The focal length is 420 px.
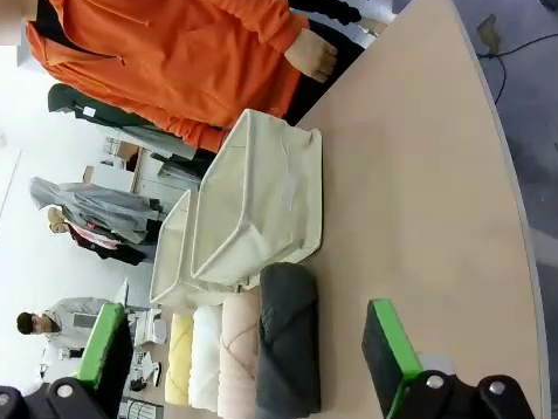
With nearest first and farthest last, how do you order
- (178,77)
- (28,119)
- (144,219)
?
(178,77) → (144,219) → (28,119)

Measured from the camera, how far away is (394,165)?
0.508 m

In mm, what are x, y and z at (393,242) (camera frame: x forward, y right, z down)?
(480, 133, 39)

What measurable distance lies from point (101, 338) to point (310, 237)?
1.683 ft

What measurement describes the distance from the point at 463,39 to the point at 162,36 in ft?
2.075

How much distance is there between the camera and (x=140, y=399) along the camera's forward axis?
2350mm

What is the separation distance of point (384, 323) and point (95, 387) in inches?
3.41

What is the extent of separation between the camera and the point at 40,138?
543.4 centimetres

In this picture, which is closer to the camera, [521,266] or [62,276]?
[521,266]

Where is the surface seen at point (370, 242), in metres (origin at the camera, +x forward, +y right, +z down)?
(0.519, 0.114, 0.041)

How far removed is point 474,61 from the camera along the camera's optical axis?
16.68 inches

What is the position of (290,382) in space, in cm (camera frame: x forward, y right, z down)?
(49.1, 1.6, 21.1)

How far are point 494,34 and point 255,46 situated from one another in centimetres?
98.6

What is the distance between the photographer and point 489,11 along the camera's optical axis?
4.463ft

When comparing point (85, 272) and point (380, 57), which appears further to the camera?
point (85, 272)

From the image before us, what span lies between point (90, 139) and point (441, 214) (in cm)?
583.0

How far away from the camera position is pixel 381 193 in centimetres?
52.0

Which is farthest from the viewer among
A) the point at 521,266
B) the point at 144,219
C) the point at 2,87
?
the point at 2,87

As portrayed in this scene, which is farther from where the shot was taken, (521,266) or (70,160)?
(70,160)

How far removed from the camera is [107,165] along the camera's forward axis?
444.0cm

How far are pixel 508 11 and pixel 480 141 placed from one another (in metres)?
1.269

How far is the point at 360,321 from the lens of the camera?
496 millimetres

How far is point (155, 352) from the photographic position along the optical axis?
2.289 meters
